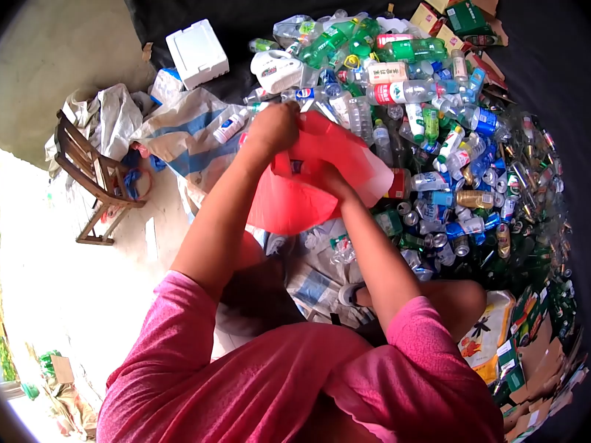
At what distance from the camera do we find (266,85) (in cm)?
84.8

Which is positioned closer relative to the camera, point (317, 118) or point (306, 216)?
point (317, 118)

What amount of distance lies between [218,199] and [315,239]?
0.620 metres

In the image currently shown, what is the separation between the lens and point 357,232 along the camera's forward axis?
1.373 ft

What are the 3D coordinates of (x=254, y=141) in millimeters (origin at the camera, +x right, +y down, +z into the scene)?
(-64, -124, 334)

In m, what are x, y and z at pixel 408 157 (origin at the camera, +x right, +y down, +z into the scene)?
(0.464, -0.259, 0.829)

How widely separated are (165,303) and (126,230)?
3.194 ft

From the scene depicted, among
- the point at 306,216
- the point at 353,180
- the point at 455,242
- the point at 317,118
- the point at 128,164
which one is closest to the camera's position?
the point at 317,118

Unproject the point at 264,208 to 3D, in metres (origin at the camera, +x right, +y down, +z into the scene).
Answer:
(-0.092, -0.038, 0.668)

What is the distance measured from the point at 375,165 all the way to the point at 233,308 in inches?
19.10

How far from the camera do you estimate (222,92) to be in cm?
96.4

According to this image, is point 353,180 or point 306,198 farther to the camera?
point 353,180

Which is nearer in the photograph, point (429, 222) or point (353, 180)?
point (353, 180)

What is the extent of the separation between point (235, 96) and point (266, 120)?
0.808m

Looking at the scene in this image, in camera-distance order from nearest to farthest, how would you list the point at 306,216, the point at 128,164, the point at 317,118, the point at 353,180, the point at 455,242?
1. the point at 317,118
2. the point at 306,216
3. the point at 353,180
4. the point at 455,242
5. the point at 128,164

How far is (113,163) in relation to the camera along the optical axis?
840 millimetres

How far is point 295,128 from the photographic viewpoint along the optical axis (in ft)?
1.212

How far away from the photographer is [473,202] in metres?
0.675

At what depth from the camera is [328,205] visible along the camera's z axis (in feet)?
1.406

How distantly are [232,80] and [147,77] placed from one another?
0.559m

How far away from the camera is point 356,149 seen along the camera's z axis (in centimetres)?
58.0

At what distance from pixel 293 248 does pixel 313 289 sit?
18.1 cm

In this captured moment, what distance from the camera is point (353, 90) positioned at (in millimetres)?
819
